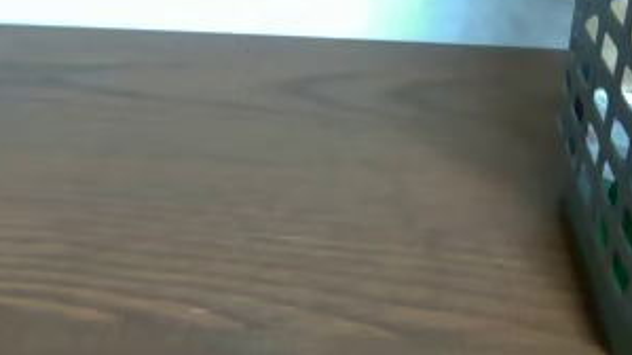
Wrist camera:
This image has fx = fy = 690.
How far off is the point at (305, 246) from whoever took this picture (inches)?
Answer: 14.9
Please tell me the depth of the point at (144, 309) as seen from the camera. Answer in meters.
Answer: 0.333
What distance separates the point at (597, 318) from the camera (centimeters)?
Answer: 33.9
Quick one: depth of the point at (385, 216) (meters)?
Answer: 0.403
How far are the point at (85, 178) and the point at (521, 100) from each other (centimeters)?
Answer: 32.2
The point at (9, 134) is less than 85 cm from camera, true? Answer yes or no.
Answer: Yes.
